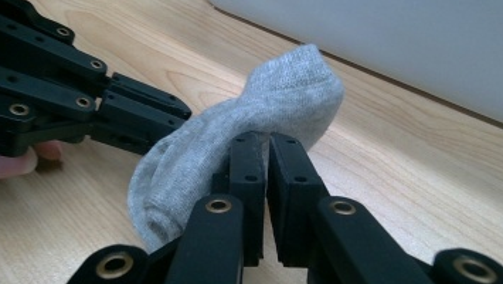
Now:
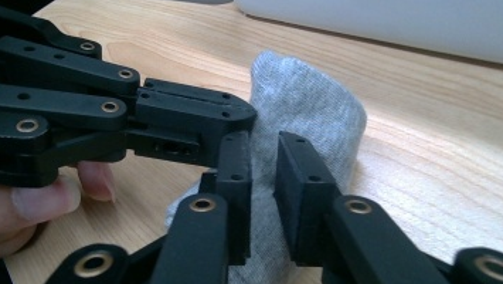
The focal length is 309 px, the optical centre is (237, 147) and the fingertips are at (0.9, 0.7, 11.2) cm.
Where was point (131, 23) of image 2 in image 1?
out of view
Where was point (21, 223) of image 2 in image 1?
out of view
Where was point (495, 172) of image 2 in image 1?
[404, 177]
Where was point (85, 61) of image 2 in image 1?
[62, 48]
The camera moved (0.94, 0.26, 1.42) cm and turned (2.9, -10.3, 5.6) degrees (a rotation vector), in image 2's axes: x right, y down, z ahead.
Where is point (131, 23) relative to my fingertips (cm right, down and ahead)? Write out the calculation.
In image 1: out of view, so can't triangulate
Estimated depth ≈ 27.7 cm
Right of the camera = (x − centre x) × depth / focal length = (131 − 237) × 27.7 / 309 = -9.5 cm
Down from the camera = (y − centre y) × depth / focal length = (23 − 147) × 27.7 / 309 = -11.1 cm
From the fingertips = (right, down, depth) − fingertips = (-9.5, -11.1, 27.7) − (0.9, 0.7, 11.2) = (-10.4, -11.8, 16.5) cm
Between the fingers? no
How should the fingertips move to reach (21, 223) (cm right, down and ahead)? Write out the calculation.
In image 1: out of view, so can't triangulate
Estimated depth ≈ 10.5 cm
Right of the camera = (x − centre x) × depth / focal length = (21 − 237) × 10.5 / 309 = -7.3 cm
Down from the camera = (y − centre y) × depth / focal length = (223 − 147) × 10.5 / 309 = 2.6 cm
From the fingertips = (right, down, depth) − fingertips = (-7.3, 2.6, 10.5) − (0.9, 0.7, 11.2) = (-8.2, 1.9, -0.7) cm
Between the fingers? no
